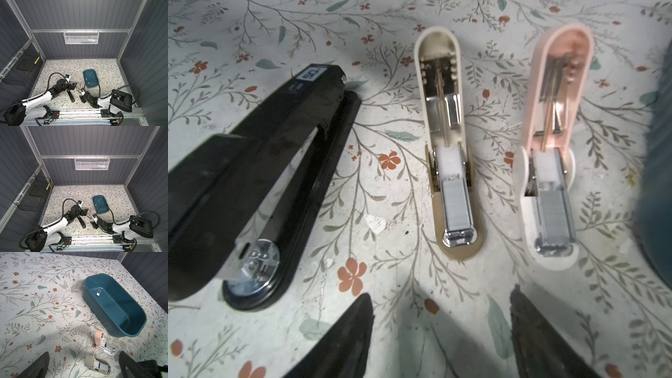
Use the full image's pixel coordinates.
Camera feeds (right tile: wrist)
The approach depth from the fingertips to the beige stapler at 446,137 is about 0.063 meters.
Right now, the pink stapler at 556,131 is 0.104 meters from the gripper tips.
In the plane at right angles to the fingers, the tool must move to align with the closed black stapler at 249,183 by 0.092 meters left and 0.042 meters up.
As far as I can tell, the closed black stapler at 249,183 is 0.103 meters from the camera.
The gripper, to aim squarely at the beige stapler at 446,137, must move in the image up.
The left/right gap between the gripper fingers and the beige stapler at 446,137 measures 0.004 meters right.
